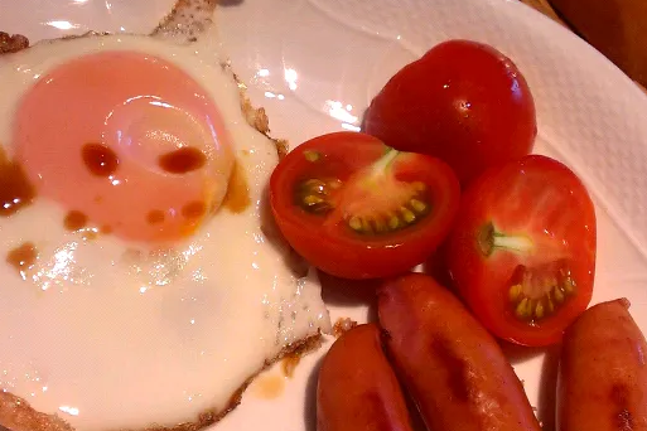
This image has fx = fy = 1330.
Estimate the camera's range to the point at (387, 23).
~30.3 cm
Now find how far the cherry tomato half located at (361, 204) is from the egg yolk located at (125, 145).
~4.8 cm
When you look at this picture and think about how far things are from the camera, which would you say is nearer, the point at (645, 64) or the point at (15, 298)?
The point at (15, 298)
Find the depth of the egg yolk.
~26.4 cm
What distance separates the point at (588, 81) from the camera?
~30.1 cm
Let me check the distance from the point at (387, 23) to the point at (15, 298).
~10.9 cm
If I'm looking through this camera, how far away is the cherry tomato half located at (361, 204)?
~26.6 cm
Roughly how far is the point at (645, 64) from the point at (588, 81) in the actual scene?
~3.9 cm
